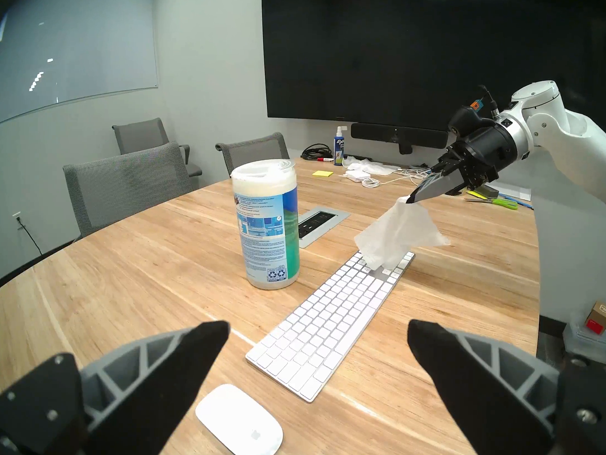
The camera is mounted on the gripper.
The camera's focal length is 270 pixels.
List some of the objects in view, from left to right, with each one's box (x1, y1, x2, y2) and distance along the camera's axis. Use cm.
gray mesh chair: [63, 142, 193, 237]; 88.5 cm
gray mesh chair: [112, 118, 202, 177]; 205.4 cm
gray mesh chair: [215, 132, 289, 176]; 141.5 cm
wipes canister: [231, 159, 300, 289]; 40.3 cm
white keyboard: [246, 252, 415, 402]; 37.7 cm
blue spray bottle: [334, 126, 347, 166]; 129.4 cm
black soundbar: [350, 123, 448, 154]; 117.9 cm

